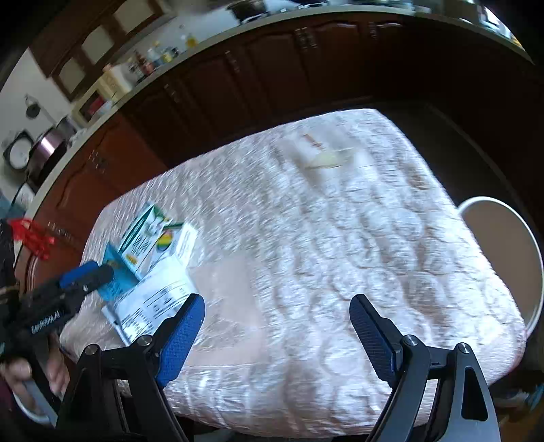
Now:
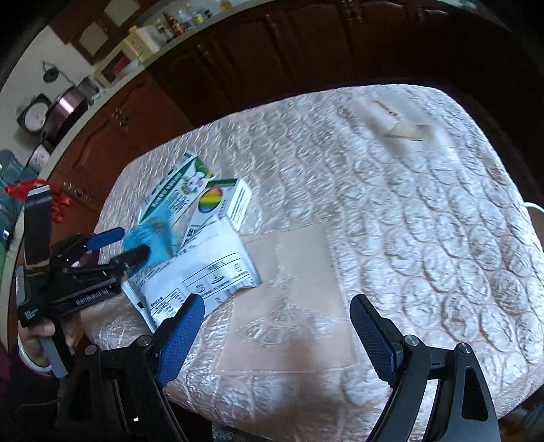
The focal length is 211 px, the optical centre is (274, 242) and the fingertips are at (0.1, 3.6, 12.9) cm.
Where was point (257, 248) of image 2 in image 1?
[200, 277]
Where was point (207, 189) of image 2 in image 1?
[163, 233]
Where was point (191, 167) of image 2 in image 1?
[151, 214]
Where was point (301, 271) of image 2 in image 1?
[229, 292]
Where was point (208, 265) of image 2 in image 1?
[161, 290]
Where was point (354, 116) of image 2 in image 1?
[282, 154]
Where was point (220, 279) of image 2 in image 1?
[169, 300]
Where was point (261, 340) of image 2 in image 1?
[200, 345]
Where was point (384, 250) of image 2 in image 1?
[294, 269]
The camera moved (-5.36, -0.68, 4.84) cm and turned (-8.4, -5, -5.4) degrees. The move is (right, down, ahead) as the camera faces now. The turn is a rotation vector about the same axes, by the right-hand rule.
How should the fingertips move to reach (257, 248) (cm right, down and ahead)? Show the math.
Match in image 1: (200, 277)
Lens distortion: too large to triangulate
Estimated depth ≈ 19.8 cm
Right of the camera = (x − centre x) × depth ÷ focal length = (257 − 274) × 19.8 ÷ 211 = -1.6 cm
Down from the camera = (y − centre y) × depth ÷ focal length = (248 − 242) × 19.8 ÷ 211 = 0.6 cm
Offset = (right, down, depth) − fingertips = (-1.6, 0.6, 19.8) − (0.1, 3.6, 12.9) = (-1.7, -3.0, 6.9) cm
Between the fingers? no
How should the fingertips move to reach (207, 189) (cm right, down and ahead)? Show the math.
Match in image 1: (163, 233)
Lens distortion: too large to triangulate
Estimated depth ≈ 22.6 cm
Right of the camera ≈ -7.6 cm
Down from the camera ≈ -5.9 cm
Offset = (right, down, depth) − fingertips = (-7.6, -5.9, 22.6) − (0.1, 3.6, 12.9) = (-7.7, -9.5, 9.7) cm
Between the fingers? no
